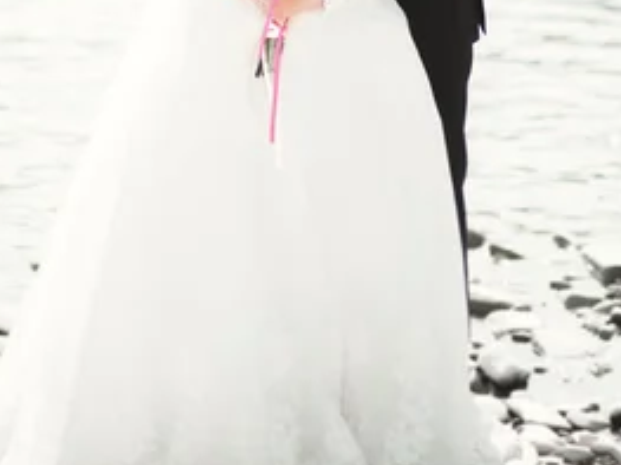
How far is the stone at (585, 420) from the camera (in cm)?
1135.4
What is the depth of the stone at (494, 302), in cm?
1292.6
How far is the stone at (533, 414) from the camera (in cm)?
1124.9
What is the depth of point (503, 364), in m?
11.72
